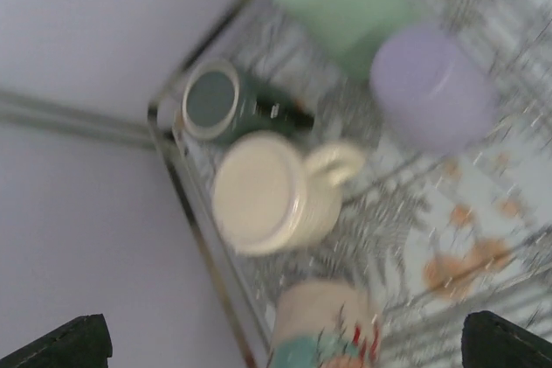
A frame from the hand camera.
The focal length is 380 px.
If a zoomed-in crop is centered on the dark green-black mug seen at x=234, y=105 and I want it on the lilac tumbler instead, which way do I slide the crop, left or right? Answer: right
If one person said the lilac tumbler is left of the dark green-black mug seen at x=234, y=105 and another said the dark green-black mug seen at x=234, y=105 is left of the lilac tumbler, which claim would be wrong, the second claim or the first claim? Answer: the first claim
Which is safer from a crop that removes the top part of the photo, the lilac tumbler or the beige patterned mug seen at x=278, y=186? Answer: the beige patterned mug
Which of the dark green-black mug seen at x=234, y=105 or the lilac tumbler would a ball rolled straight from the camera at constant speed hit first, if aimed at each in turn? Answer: the lilac tumbler
